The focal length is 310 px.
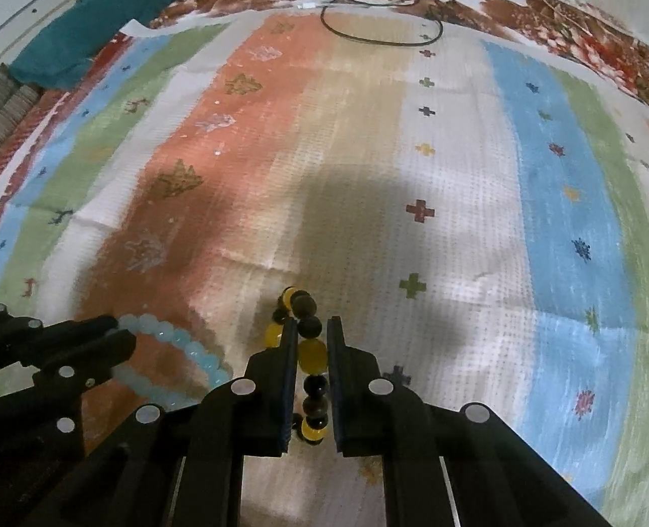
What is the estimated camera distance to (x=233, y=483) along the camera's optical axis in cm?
4.9

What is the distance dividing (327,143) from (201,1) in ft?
1.789

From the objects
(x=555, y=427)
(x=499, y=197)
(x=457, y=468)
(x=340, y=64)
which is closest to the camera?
(x=457, y=468)

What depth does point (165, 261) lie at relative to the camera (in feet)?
0.644

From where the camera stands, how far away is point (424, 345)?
164mm

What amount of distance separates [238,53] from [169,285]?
294 millimetres

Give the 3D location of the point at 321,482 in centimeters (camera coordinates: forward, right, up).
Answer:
(13.7, -0.1, -11.8)

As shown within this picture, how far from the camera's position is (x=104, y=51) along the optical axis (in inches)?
14.27

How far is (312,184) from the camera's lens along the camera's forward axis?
216 millimetres

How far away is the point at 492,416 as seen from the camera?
6.4cm

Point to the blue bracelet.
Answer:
(187,346)

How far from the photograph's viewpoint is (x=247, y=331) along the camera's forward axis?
175 mm

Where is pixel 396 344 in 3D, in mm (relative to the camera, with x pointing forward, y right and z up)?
(166, 40, -45)

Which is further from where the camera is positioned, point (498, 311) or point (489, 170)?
point (489, 170)

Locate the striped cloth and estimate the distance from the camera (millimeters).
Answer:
[469,176], 210 millimeters

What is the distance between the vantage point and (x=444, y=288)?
0.577 ft

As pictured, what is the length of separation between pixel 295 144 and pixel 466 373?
204 mm

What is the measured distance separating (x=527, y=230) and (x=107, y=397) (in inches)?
12.21

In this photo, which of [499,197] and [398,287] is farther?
[499,197]
